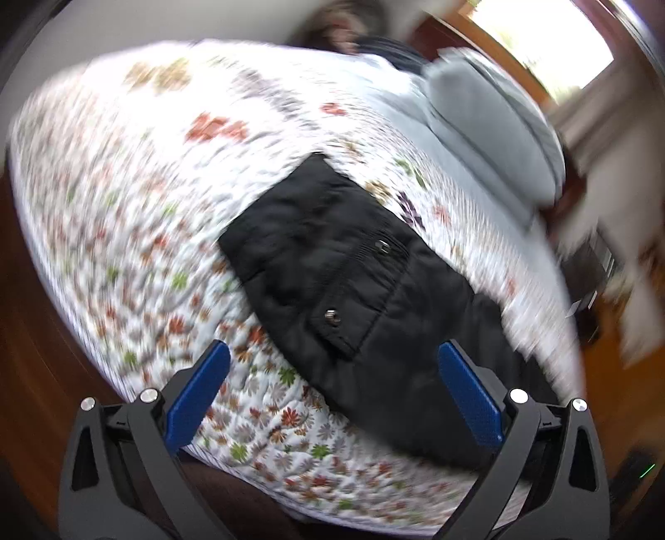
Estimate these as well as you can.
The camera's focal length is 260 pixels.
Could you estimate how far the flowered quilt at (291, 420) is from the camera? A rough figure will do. The distance from the camera to the flowered quilt at (291, 420) is 147mm.
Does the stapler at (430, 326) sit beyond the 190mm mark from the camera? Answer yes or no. I can't spot any stapler.
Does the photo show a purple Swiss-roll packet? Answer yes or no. No
